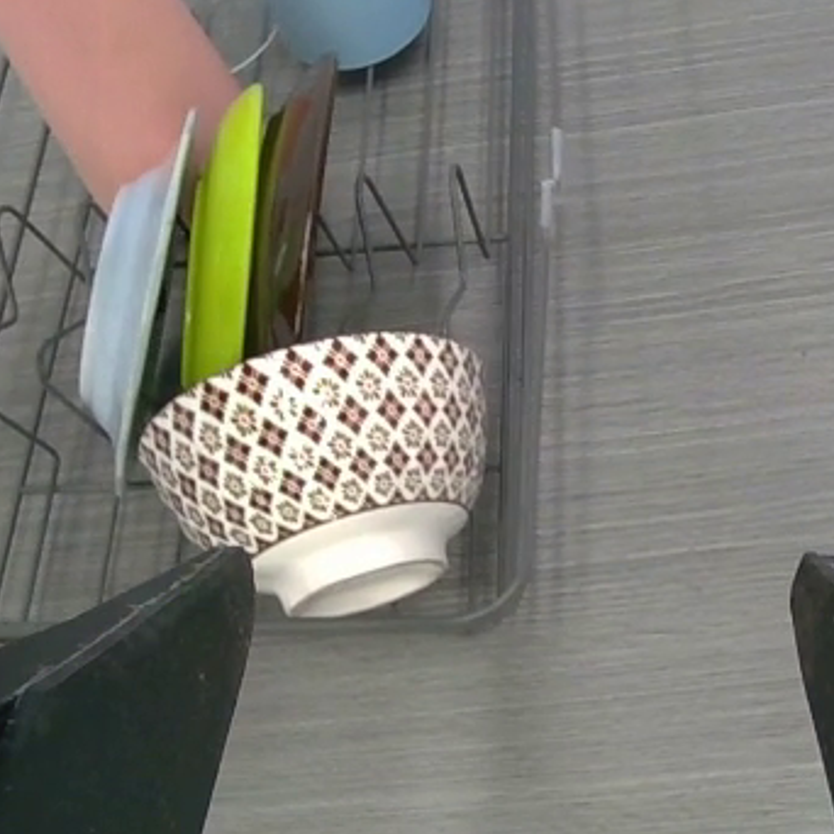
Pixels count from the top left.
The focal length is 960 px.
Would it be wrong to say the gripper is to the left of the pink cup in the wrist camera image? yes
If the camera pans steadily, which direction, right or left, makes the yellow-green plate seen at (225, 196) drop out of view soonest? right
